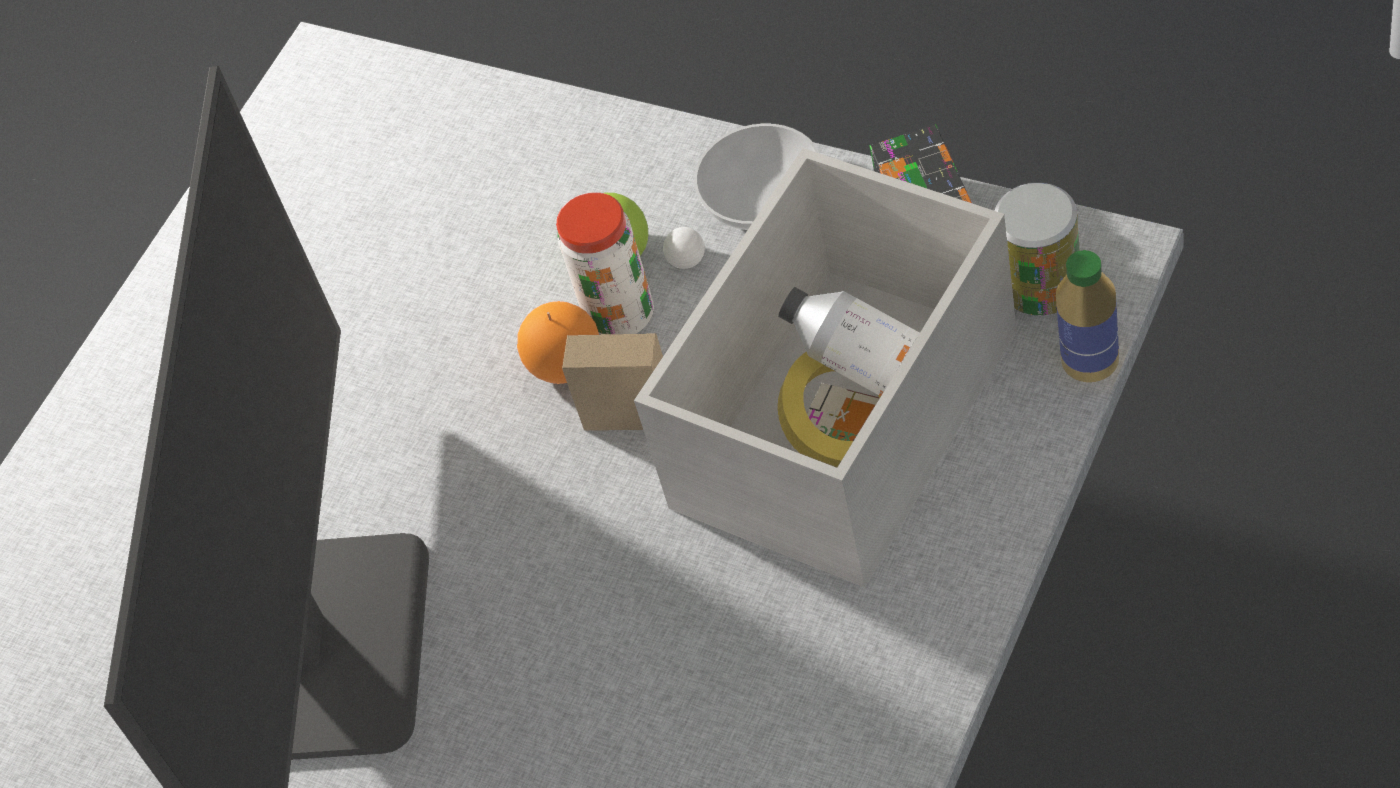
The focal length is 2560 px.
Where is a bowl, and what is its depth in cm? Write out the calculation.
Pixel: (746, 170)
Endpoints: (707, 210), (786, 126)
Apparent span = sqrt((786 - 707)^2 + (210 - 126)^2) = 115 px
True span ≈ 11.5 cm
Distance = focal length * true span / apparent span = 2560 * 11.5 / 115 = 256.0 cm
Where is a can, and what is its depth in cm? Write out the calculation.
Pixel: (1038, 243)
Endpoints: (1030, 183), (1055, 312)
Apparent span = sqrt((1055 - 1030)^2 + (312 - 183)^2) = 131 px
True span ≈ 12.4 cm
Distance = focal length * true span / apparent span = 2560 * 12.4 / 131 = 242.3 cm
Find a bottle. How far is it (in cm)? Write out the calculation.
Pixel: (849, 336)
Endpoints: (785, 301), (900, 364)
Apparent span = sqrt((900 - 785)^2 + (364 - 301)^2) = 131 px
True span ≈ 11.6 cm
Distance = focal length * true span / apparent span = 2560 * 11.6 / 131 = 226.7 cm
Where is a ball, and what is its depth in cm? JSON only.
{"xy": [683, 247], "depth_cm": 242.8}
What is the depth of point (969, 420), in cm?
230.4
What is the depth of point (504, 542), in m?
2.310
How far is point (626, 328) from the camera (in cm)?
240.4
